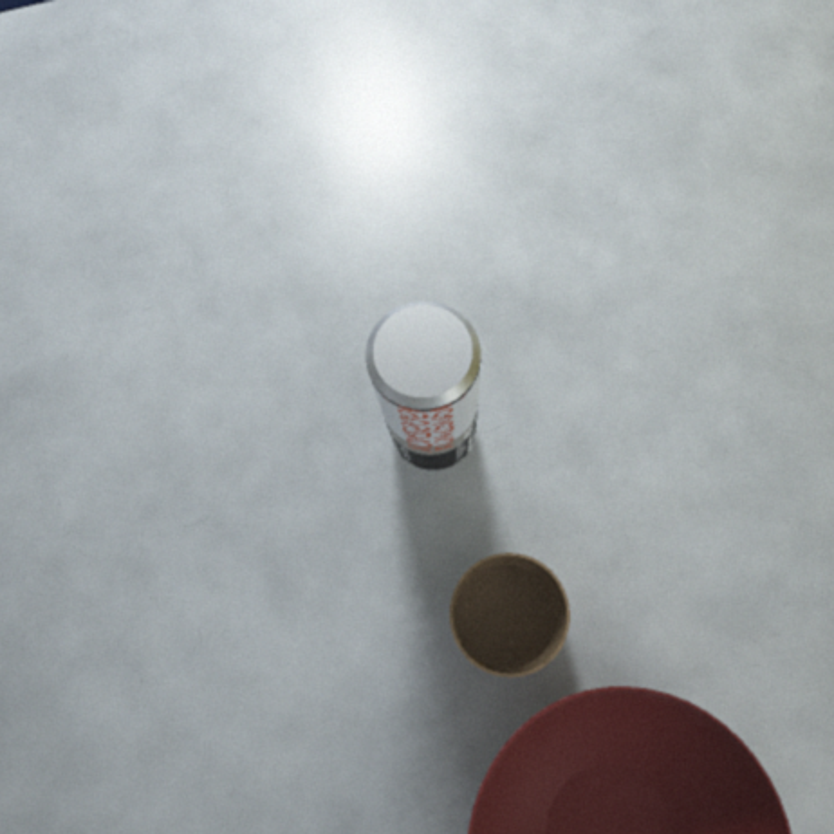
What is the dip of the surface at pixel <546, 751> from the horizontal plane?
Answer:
35 deg
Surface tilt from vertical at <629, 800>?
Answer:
90 deg
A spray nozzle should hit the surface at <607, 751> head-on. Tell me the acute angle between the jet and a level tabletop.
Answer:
63 deg
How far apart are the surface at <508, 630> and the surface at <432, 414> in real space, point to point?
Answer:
15.7 cm
